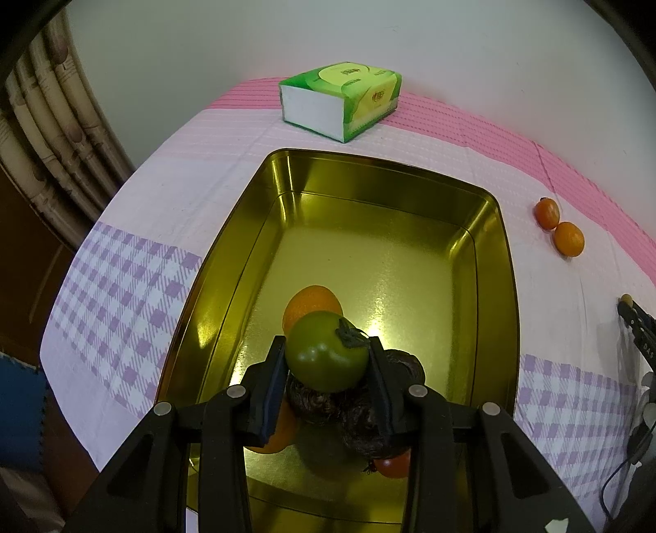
the green tissue box at (338,101) is the destination; in depth from the camera, the green fruit at (326,352) goes farther
The green tissue box at (338,101) is the target; the vertical direction the green fruit at (326,352) needs to travel in the image is up.
